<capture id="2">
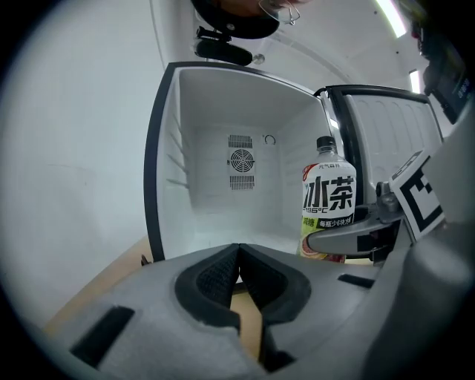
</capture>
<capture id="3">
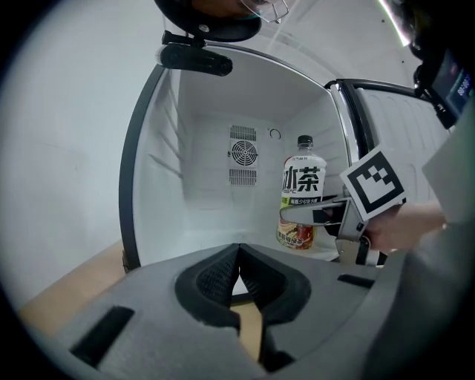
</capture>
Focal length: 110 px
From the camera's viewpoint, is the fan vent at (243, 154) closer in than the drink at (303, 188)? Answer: No.
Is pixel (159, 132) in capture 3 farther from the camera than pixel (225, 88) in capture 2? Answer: No.
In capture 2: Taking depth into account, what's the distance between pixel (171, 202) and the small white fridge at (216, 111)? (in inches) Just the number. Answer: 11
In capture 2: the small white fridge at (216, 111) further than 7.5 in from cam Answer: Yes.
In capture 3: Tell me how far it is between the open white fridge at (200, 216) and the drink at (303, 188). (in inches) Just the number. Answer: 11
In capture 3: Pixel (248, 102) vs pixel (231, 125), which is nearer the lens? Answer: pixel (248, 102)
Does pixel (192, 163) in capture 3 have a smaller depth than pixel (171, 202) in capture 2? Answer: No.
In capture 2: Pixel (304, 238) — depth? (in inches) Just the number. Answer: 5
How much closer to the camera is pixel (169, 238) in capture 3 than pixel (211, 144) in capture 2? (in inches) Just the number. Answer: 7
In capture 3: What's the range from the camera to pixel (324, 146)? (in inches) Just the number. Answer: 10
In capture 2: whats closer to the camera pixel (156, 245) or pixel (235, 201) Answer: pixel (156, 245)
